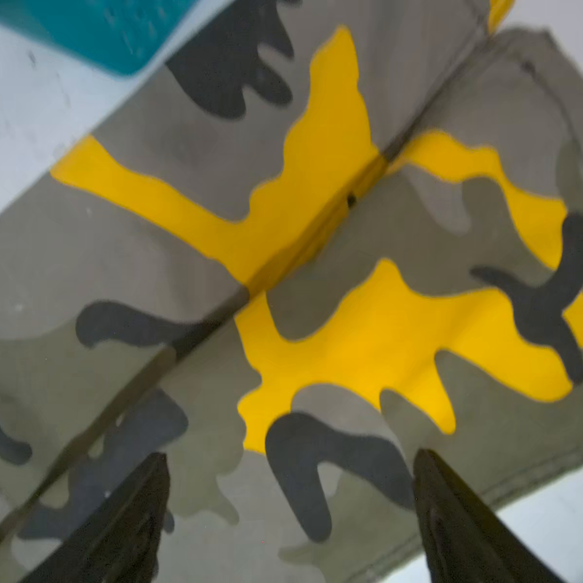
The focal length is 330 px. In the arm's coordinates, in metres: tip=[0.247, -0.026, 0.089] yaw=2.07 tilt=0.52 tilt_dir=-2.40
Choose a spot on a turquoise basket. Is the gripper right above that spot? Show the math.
Turquoise basket: at (116, 33)
Spot straight below the gripper: (304, 393)
Error right in the picture ~ -0.082 m
Error up in the picture ~ 0.160 m
Picture right, in the arm's axes = (cos(yaw), sin(yaw)) = (cos(2.07), sin(2.07)) = (-0.479, 0.878)
Picture up, in the arm's axes = (-sin(yaw), cos(yaw)) = (-0.878, -0.479)
Move = error right * picture right + error up * picture up = -0.082 * (-0.479, 0.878) + 0.160 * (-0.878, -0.479) = (-0.101, -0.149) m
New position = tip + move = (0.247, -0.026) + (-0.101, -0.149) = (0.146, -0.175) m
Distance to move = sqrt((-0.101)**2 + (-0.149)**2) = 0.180 m
Lined up (within 0.02 m)? 0.180 >= 0.02, so no
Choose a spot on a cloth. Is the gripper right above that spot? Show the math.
Cloth: at (502, 314)
Spot straight below the gripper: (304, 393)
Error right in the picture ~ 0.094 m
Error up in the picture ~ 0.039 m
Picture right, in the arm's axes = (cos(yaw), sin(yaw)) = (cos(2.07), sin(2.07)) = (-0.479, 0.878)
Picture up, in the arm's axes = (-sin(yaw), cos(yaw)) = (-0.878, -0.479)
Move = error right * picture right + error up * picture up = 0.094 * (-0.479, 0.878) + 0.039 * (-0.878, -0.479) = (-0.079, 0.064) m
New position = tip + move = (0.247, -0.026) + (-0.079, 0.064) = (0.168, 0.038) m
Distance to move = sqrt((-0.079)**2 + 0.064**2) = 0.102 m
Lined up (within 0.02 m)? 0.102 >= 0.02, so no
